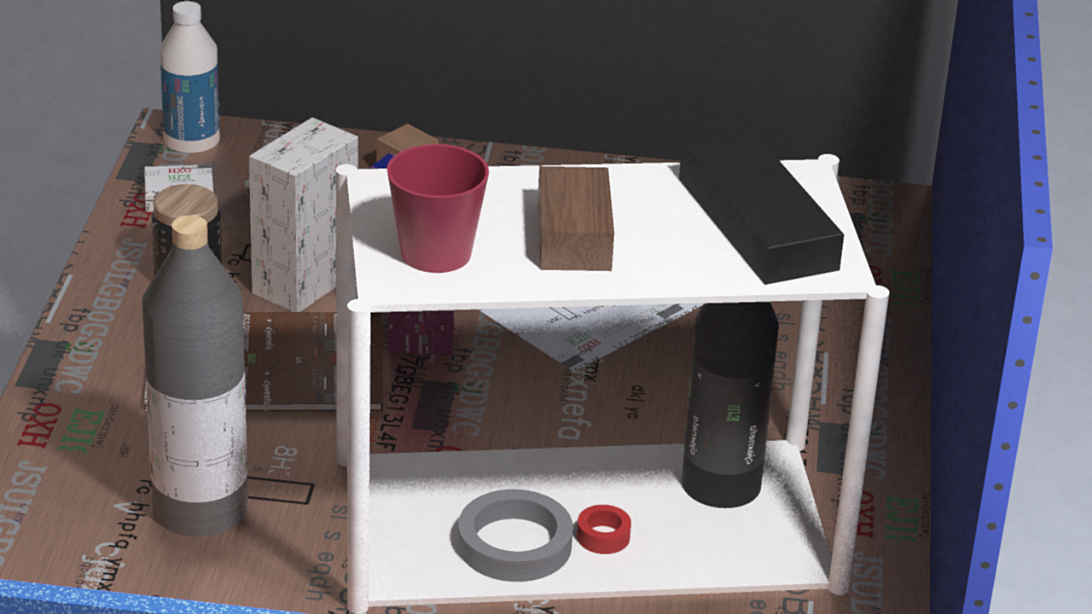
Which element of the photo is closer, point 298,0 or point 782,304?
point 782,304

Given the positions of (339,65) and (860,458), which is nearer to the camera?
(860,458)

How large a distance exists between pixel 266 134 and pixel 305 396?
0.518 meters

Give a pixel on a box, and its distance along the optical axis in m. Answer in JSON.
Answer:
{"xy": [297, 213], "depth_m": 2.722}

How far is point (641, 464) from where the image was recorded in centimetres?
259.3

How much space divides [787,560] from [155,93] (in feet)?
8.274

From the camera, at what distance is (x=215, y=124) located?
3045 millimetres

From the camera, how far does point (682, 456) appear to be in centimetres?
260.6

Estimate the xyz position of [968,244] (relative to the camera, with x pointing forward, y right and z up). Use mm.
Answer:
(2428, 378, 56)

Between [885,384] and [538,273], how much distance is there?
0.576 meters

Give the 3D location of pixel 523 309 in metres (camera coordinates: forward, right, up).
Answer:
(2.814, -0.023, -0.002)

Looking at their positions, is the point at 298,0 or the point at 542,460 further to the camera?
the point at 298,0

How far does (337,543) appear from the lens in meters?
2.487

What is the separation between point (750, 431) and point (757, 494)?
0.280ft

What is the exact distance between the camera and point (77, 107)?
15.446 ft

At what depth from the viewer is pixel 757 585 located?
8.046 ft

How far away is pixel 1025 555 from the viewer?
3799 mm

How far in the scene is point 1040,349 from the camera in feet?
13.846
